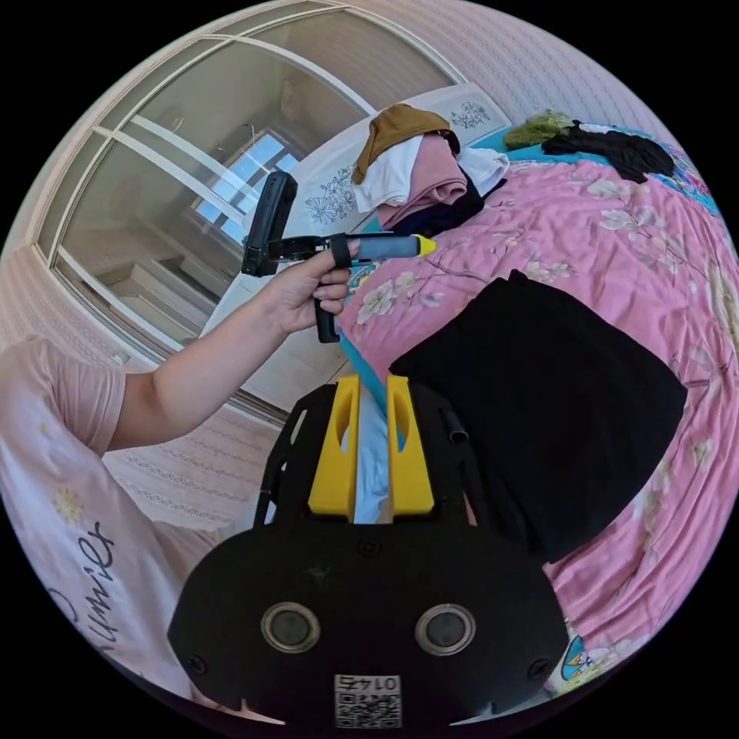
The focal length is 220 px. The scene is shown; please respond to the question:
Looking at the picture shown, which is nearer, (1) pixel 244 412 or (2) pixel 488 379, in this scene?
(2) pixel 488 379

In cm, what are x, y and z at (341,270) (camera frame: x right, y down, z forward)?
(-3.2, -11.4, 21.2)

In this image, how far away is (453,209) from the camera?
0.377m

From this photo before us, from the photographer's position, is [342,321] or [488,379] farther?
[342,321]

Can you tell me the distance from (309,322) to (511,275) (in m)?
0.266

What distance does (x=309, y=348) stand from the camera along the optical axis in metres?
1.381

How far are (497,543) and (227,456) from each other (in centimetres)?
142.4

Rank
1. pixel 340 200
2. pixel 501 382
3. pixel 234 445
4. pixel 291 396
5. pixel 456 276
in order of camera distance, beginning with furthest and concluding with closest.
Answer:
pixel 291 396 → pixel 234 445 → pixel 340 200 → pixel 456 276 → pixel 501 382

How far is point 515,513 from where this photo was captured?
13.7 centimetres

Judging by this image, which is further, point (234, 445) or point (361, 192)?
point (234, 445)

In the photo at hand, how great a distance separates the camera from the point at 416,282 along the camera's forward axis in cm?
39.5

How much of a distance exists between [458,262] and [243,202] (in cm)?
108.3

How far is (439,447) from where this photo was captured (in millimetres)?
76

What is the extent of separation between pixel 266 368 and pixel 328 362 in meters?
0.429

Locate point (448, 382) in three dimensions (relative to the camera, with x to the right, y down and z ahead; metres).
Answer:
(0.090, 0.004, 0.243)

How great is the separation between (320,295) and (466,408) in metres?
0.197

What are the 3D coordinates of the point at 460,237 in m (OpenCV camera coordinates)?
(0.188, -0.295, 0.376)

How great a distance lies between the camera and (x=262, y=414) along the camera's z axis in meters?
1.429

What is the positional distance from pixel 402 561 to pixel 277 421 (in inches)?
64.75

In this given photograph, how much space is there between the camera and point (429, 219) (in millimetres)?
409

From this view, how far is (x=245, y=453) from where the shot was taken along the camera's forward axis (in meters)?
1.178

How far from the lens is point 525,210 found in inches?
11.10

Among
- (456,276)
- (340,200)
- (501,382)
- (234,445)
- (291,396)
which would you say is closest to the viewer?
(501,382)
